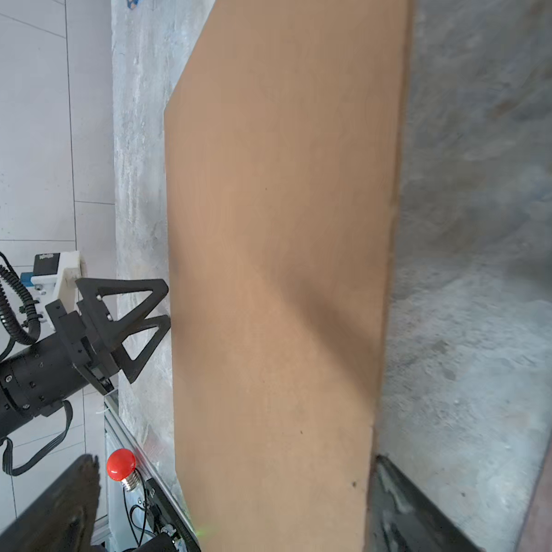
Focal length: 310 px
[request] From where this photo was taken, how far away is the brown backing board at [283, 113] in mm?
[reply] 142
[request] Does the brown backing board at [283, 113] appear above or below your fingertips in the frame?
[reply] above
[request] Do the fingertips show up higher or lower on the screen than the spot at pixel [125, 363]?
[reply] lower
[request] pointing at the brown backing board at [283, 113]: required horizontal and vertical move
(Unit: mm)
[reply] right by 24, then up by 94
